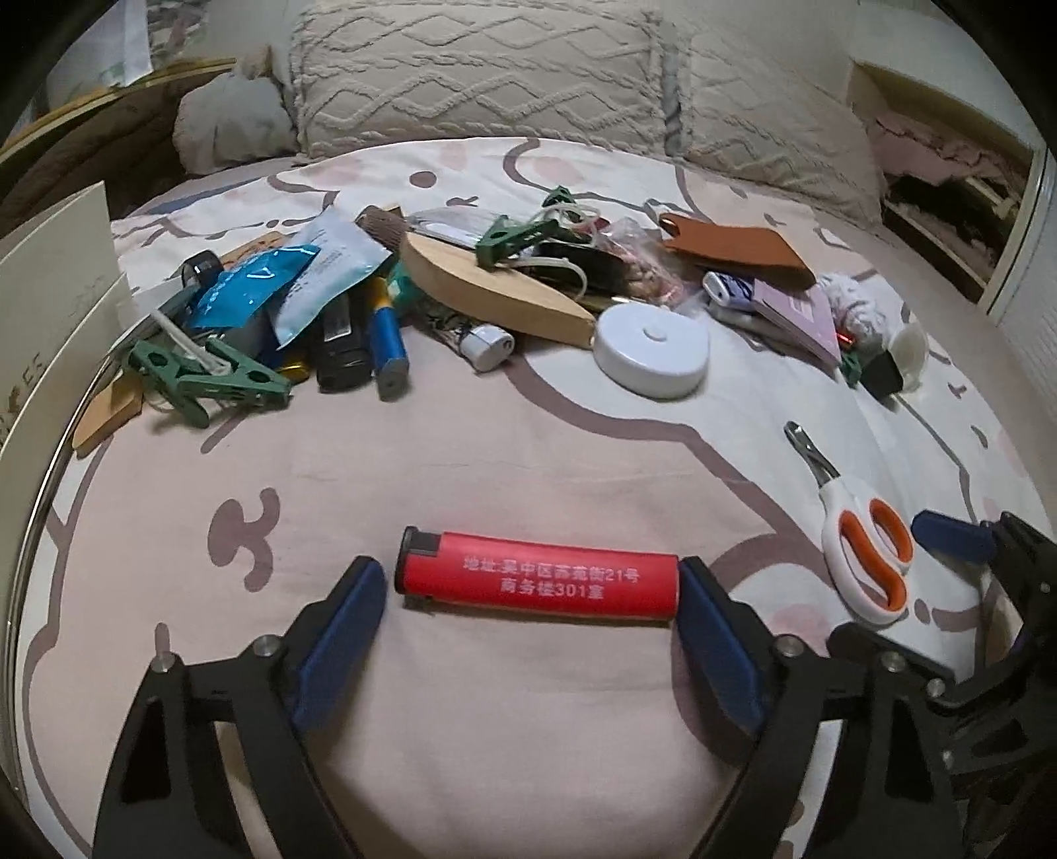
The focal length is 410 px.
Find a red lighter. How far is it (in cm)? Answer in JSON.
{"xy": [449, 567], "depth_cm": 10.0}
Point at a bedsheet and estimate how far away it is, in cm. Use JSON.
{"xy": [479, 735], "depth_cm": 8.0}
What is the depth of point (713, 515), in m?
0.123
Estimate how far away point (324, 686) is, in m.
0.067
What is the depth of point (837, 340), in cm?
18.6
